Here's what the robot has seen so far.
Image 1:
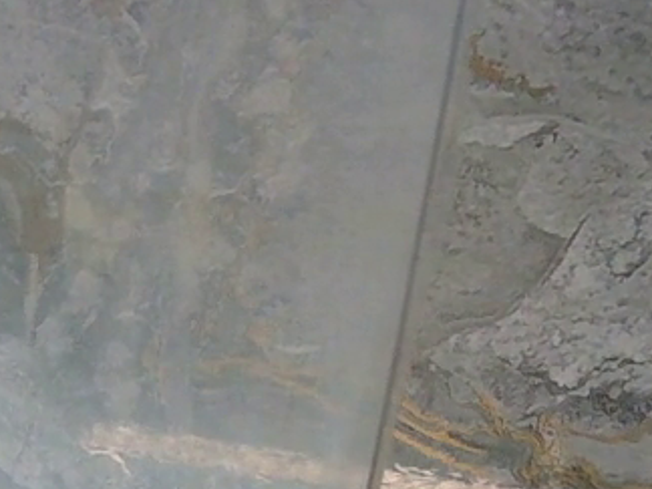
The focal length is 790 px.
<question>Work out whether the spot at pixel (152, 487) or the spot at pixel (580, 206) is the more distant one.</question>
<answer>The farther one is the spot at pixel (152, 487).</answer>
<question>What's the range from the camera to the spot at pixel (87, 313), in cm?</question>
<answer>It's 17.2 cm away.</answer>
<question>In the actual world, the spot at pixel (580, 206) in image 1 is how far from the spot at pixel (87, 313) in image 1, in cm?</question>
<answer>Roughly 10.5 cm in a straight line.</answer>
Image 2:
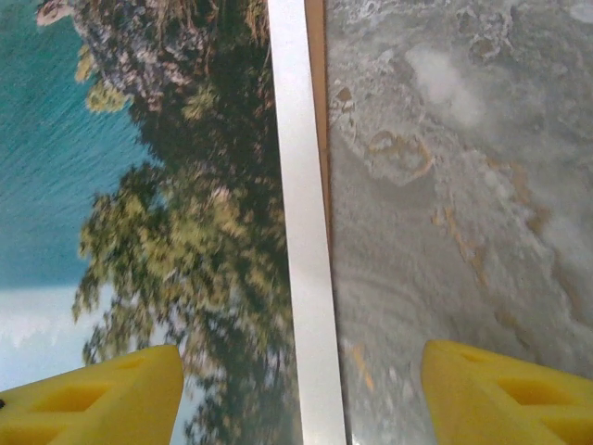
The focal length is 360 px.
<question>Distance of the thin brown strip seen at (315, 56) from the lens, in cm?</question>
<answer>13.6 cm or so.</answer>
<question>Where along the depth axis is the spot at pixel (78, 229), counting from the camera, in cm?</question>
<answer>It's 21.1 cm away.</answer>
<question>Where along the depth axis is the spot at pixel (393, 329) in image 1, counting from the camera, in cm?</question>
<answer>Estimated at 15.1 cm.</answer>
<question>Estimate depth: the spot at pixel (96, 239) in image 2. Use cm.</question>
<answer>It's 20.1 cm away.</answer>
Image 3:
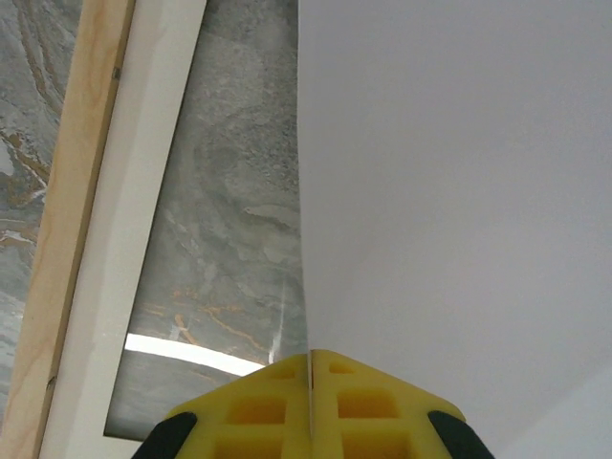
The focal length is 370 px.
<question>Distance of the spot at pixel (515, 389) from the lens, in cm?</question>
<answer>Its depth is about 19.1 cm.</answer>
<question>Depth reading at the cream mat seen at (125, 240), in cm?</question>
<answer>16.2 cm.</answer>
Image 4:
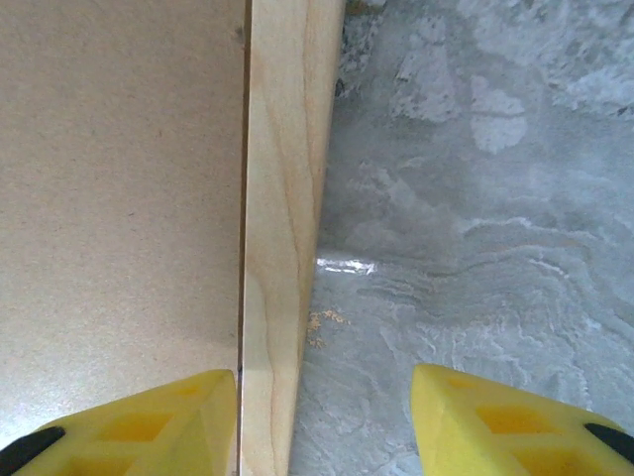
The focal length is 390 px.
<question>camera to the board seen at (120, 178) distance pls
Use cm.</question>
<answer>About 8.5 cm from the camera.</answer>
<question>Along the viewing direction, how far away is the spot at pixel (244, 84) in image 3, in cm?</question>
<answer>Looks like 15.8 cm.</answer>
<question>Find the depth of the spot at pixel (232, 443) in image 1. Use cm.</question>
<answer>Roughly 17.0 cm.</answer>
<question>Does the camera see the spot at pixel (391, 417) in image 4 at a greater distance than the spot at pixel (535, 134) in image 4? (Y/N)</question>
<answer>Y.</answer>
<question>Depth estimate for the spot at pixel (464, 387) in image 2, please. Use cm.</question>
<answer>7.2 cm.</answer>
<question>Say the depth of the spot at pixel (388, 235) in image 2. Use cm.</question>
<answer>Estimated at 11.8 cm.</answer>
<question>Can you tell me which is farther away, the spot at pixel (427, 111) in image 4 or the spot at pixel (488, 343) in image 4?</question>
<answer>The spot at pixel (488, 343) in image 4 is deeper.</answer>
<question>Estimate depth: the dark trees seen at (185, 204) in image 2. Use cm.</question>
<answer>It's about 16.5 cm away.</answer>
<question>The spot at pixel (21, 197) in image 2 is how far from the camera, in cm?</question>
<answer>That's 24.9 cm.</answer>
